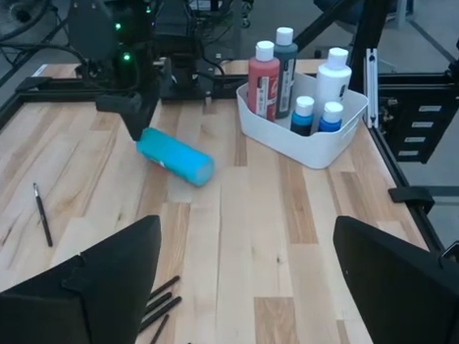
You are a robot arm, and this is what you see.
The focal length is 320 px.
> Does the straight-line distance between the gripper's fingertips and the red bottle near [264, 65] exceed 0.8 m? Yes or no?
no
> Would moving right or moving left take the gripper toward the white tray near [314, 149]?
right
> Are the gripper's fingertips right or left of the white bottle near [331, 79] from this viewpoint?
left
